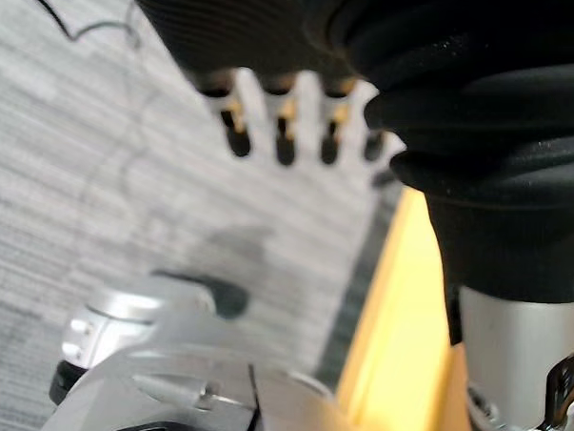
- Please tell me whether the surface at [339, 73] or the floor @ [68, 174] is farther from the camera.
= floor @ [68, 174]
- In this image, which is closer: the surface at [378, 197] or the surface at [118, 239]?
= surface at [118, 239]
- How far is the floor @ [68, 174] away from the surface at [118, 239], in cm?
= 12.6
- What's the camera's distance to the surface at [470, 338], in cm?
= 6.8
